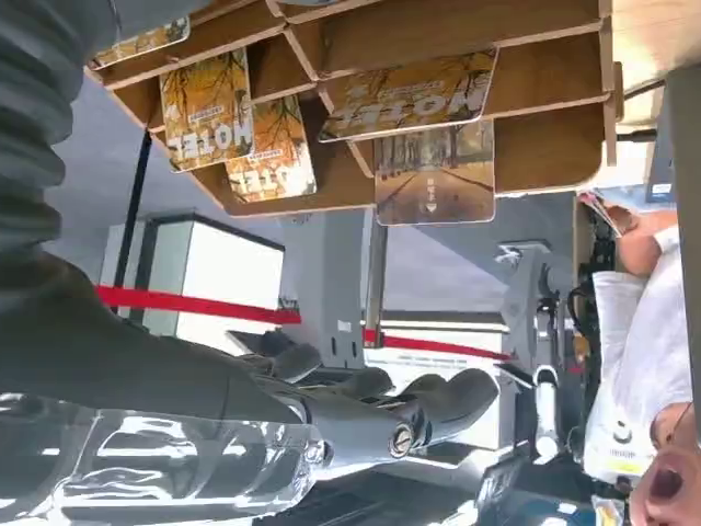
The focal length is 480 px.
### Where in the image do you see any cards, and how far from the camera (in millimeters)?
(406, 98), 156 mm

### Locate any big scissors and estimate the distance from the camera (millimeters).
I don't see any big scissors in this image.

